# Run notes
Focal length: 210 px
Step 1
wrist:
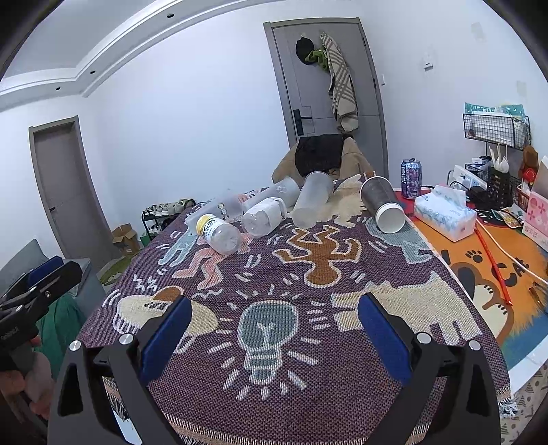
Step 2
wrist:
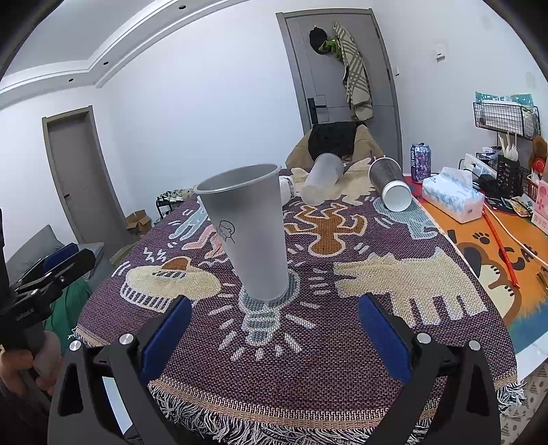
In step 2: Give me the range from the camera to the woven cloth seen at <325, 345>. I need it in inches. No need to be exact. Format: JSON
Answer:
{"answer_in": 7}
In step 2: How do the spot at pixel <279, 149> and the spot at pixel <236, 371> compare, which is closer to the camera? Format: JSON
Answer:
{"answer": "spot at pixel <236, 371>"}
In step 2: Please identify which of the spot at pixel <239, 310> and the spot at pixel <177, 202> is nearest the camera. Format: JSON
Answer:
{"answer": "spot at pixel <239, 310>"}
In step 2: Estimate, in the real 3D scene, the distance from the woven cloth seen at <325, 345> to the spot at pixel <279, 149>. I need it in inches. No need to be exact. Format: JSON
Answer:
{"answer_in": 73}
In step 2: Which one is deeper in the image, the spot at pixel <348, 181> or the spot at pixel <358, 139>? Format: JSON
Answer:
{"answer": "spot at pixel <358, 139>"}
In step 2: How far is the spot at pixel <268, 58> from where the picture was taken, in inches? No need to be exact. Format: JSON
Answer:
{"answer_in": 54}
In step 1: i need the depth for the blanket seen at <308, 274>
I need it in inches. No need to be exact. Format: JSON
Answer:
{"answer_in": 13}
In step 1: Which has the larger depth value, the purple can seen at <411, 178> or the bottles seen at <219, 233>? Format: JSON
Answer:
{"answer": "purple can"}
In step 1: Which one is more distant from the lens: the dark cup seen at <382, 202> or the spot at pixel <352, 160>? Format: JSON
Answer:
{"answer": "spot at pixel <352, 160>"}
